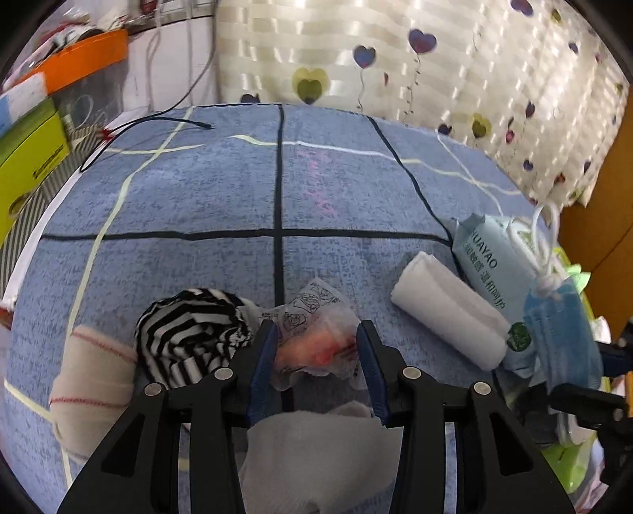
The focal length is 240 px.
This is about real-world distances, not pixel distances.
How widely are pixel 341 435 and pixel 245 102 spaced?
1.517 feet

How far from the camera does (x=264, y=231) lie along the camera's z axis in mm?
182

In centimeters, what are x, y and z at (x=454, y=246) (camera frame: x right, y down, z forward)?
(13.4, -1.8, 20.5)

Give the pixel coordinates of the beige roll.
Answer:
[92, 379]

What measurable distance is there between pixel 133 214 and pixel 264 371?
0.616 feet

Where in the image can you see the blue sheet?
(197,189)

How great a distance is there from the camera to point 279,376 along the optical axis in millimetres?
117

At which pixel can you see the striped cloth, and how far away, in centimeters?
(194, 336), 11.5 centimeters

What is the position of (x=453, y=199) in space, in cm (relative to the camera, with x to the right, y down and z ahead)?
(18.0, -8.5, 27.1)

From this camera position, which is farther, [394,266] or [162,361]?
[394,266]

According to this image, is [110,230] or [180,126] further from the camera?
[180,126]

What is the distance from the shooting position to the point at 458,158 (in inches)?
14.94

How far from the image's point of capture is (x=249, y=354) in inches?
3.51

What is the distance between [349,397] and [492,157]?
0.791 metres

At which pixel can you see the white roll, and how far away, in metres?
[447, 316], 0.147 metres

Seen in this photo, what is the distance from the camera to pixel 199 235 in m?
0.171

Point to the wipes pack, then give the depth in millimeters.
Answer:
[491, 260], 166 millimeters

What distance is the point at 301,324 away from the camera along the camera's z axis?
0.126 meters

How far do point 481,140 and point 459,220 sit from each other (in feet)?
1.598

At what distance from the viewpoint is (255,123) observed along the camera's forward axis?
0.981ft

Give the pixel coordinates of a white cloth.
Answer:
(312, 454)

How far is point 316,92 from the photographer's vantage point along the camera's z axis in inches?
14.26

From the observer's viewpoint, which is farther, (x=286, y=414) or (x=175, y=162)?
(x=175, y=162)
